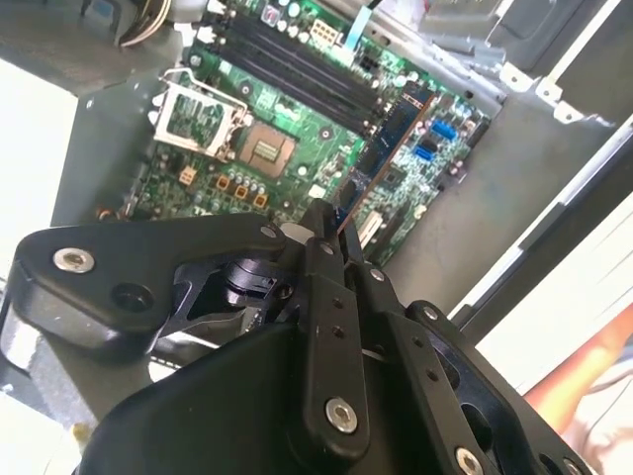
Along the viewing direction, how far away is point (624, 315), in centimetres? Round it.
70 centimetres.

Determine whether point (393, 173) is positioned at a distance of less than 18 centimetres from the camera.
No.

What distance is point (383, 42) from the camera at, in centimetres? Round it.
32 centimetres.

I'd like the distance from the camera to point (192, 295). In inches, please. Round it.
4 inches.

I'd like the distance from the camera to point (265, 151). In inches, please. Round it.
14 inches.

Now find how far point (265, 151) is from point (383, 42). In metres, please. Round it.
0.13 metres.

